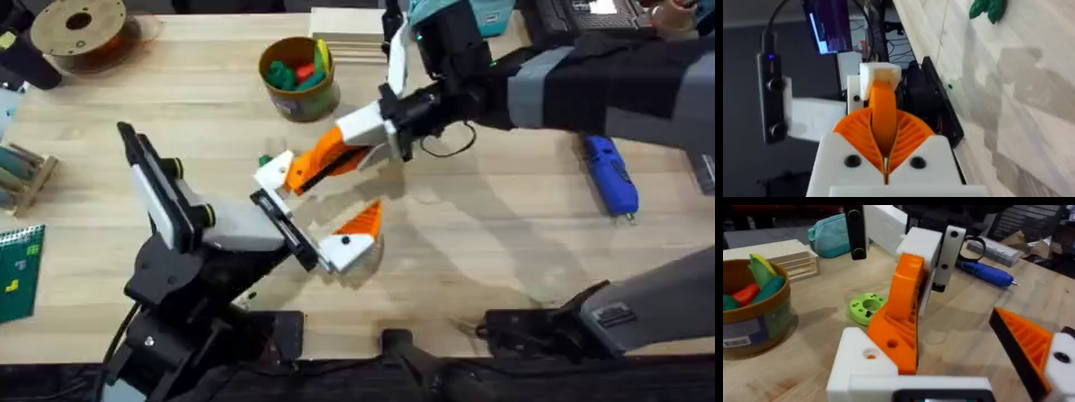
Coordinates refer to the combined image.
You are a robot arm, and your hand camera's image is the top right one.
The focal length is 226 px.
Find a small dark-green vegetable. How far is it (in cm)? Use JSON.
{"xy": [992, 2], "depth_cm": 25.6}
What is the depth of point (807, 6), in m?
1.910
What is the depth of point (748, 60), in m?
2.588
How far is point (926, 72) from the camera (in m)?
0.504
